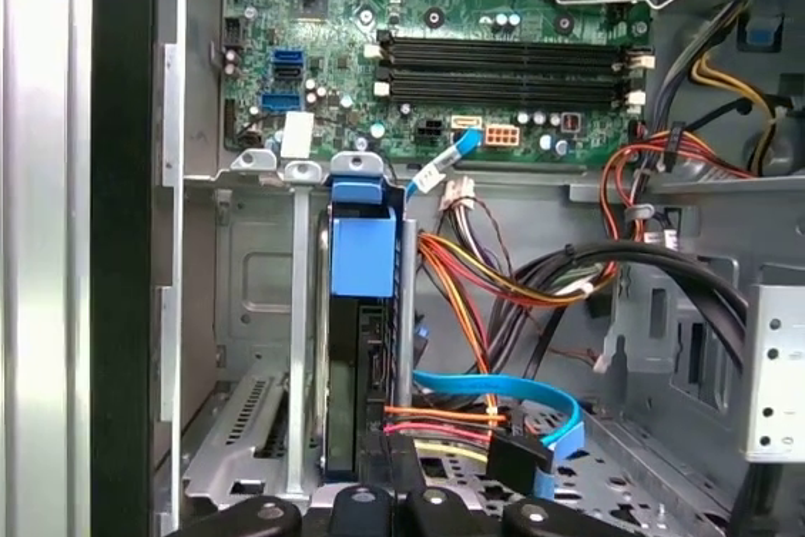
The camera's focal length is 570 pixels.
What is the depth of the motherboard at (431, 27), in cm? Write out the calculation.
Actual span ≈ 24.4 cm
Opposite edges: (224, 27), (648, 27)
Span in pixels = 648 − 224 = 424 px
Distance from the camera = focal length × actual span / span in pixels = 570 × 24.4 / 424 = 32.8 cm
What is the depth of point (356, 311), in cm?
19.6
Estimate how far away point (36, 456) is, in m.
0.358
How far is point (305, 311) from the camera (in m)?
0.195
